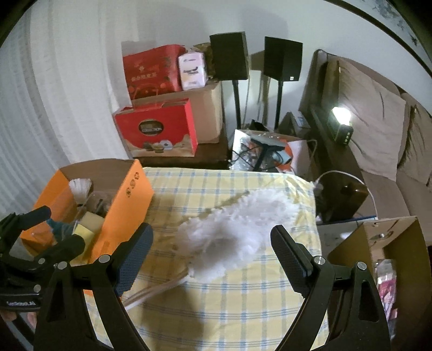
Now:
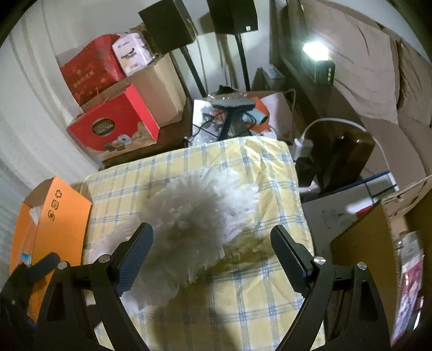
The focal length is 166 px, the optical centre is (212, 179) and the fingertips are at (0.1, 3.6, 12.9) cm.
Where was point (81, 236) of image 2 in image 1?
[143, 217]
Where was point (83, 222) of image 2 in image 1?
[146, 206]
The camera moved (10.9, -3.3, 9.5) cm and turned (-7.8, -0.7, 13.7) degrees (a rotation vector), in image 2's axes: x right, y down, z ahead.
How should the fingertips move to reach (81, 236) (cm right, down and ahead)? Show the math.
Match in image 1: (143, 217)
Lens distortion: too large to triangulate
Estimated depth ≈ 20.1 cm
Right of the camera ≈ -21.9 cm
Down from the camera ≈ 9.6 cm
Offset = (right, down, depth) - fingertips = (-21.9, 9.6, 20.1) - (0.1, 3.6, 12.9) = (-22.0, 6.0, 7.2) cm
Would the fingertips close on that exact spot? no
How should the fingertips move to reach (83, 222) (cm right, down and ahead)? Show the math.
Match in image 1: (146, 206)
Lens distortion: too large to triangulate
Estimated depth ≈ 21.5 cm
Right of the camera ≈ -22.2 cm
Down from the camera ≈ 7.4 cm
Offset = (right, down, depth) - fingertips = (-22.2, 7.4, 21.5) - (0.1, 3.6, 12.9) = (-22.3, 3.8, 8.6) cm
Would the fingertips close on that exact spot? no
